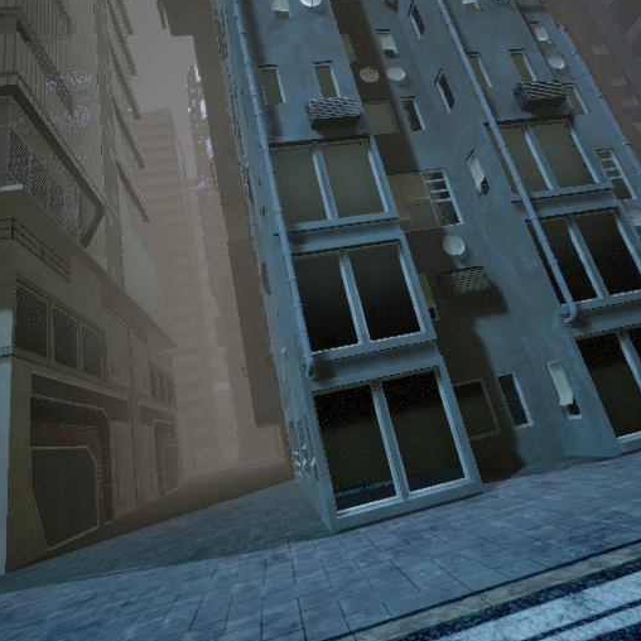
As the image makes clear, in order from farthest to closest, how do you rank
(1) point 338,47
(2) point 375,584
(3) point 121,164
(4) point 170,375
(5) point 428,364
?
(4) point 170,375
(3) point 121,164
(1) point 338,47
(5) point 428,364
(2) point 375,584

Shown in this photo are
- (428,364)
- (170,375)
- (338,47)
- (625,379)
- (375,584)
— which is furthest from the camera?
(170,375)

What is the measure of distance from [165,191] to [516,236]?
259ft

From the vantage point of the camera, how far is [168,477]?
1164 inches

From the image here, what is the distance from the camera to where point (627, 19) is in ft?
86.2

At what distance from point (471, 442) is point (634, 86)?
100 ft

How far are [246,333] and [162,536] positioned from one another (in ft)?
48.0

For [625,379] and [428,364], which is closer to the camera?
[428,364]

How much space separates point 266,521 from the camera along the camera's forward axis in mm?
10142

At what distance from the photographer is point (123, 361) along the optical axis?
23294 mm

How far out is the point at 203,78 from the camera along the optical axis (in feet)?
99.4

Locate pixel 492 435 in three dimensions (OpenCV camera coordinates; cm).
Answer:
(411, 271, 984)

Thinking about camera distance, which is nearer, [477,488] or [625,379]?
[477,488]

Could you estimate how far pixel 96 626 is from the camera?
18.3 feet

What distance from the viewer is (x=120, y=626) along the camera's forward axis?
5367 millimetres

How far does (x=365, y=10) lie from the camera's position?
13502mm

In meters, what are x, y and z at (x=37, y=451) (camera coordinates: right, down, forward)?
(-9.36, 4.26, 13.60)

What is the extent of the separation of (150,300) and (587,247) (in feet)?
99.6

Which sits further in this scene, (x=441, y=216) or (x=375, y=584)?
(x=441, y=216)

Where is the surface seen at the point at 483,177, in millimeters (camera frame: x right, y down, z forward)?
(4458, -3941, 10803)

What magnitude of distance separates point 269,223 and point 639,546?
26.8 feet

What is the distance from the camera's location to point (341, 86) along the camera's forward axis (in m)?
10.5

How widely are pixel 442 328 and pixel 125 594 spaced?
27.5 ft
